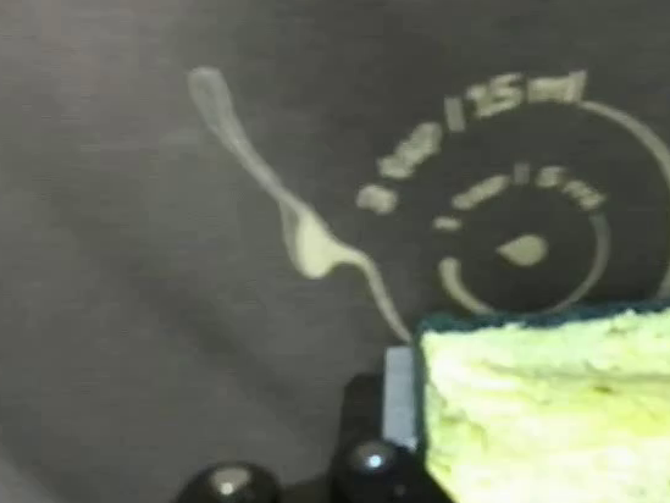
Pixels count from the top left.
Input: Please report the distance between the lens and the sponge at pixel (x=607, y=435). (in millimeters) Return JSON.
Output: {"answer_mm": 151}
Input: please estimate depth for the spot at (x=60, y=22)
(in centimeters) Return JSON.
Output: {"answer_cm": 15.0}
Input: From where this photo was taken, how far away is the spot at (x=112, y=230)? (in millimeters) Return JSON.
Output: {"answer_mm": 166}
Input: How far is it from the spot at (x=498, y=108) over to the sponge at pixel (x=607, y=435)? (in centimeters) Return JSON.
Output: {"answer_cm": 5.9}
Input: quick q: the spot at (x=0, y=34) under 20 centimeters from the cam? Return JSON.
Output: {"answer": true}
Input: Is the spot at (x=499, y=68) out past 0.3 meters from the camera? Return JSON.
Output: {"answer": false}
